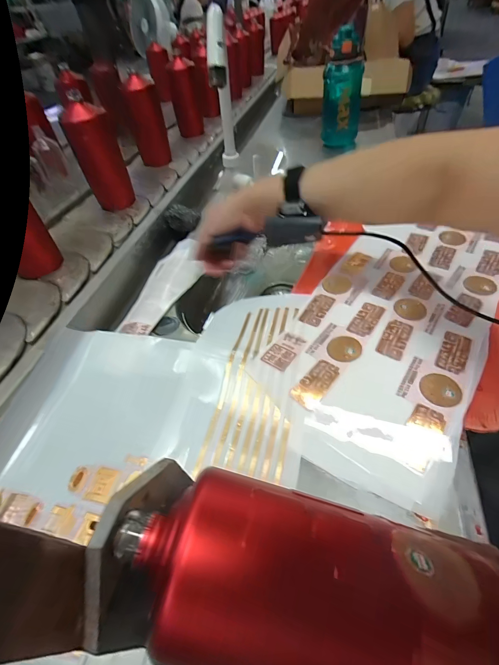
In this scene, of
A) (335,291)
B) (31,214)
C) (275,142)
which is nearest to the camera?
(335,291)

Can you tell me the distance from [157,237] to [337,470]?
50.9 cm

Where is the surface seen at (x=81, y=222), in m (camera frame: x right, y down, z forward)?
(-0.345, -0.224, 0.627)

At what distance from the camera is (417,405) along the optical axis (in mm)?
303

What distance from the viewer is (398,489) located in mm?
268

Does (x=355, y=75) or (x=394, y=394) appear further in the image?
(x=355, y=75)

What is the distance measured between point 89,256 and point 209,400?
36.5 centimetres

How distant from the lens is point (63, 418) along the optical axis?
35.8cm

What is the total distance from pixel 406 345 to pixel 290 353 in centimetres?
13.3

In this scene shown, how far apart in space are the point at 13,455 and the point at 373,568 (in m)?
0.371

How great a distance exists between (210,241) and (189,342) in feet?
0.498

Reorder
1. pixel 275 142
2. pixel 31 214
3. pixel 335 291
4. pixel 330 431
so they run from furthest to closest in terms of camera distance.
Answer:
pixel 275 142 → pixel 31 214 → pixel 335 291 → pixel 330 431

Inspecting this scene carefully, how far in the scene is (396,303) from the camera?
398 millimetres

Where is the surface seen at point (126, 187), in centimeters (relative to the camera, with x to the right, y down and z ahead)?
(-25.8, -30.4, 64.2)

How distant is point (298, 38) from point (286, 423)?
1.435 m

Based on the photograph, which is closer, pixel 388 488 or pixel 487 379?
pixel 388 488

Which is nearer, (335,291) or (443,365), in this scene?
(443,365)

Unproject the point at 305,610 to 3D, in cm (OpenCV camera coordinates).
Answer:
(2.5, 12.3, 13.6)

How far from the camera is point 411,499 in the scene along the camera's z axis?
0.855 ft

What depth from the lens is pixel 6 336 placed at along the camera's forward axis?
1.372 ft

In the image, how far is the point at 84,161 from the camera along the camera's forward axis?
59.1 centimetres

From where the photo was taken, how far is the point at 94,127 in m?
0.548

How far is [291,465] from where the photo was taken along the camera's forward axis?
28.6 centimetres
